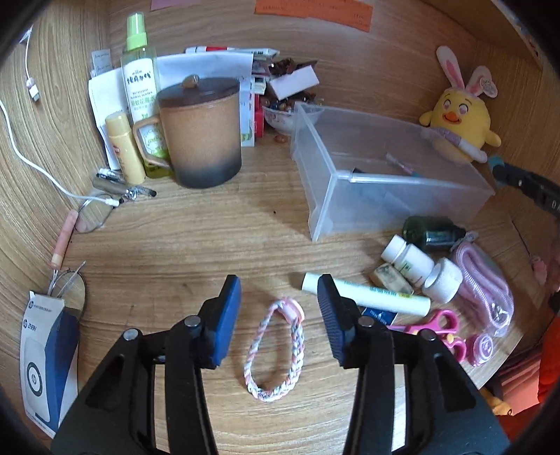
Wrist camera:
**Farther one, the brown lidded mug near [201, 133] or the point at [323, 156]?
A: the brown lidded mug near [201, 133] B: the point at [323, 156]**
A

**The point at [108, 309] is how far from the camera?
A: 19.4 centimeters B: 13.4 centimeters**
B

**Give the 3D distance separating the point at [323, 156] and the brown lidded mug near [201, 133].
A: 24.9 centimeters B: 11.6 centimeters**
B

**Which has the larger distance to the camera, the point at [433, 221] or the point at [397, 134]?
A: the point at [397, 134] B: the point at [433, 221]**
A

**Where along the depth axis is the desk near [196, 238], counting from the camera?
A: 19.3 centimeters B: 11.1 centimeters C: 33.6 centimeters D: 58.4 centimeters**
A

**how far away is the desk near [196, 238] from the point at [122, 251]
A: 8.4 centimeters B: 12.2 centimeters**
A

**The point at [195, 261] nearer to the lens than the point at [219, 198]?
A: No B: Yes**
B

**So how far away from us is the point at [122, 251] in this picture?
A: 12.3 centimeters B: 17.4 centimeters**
B

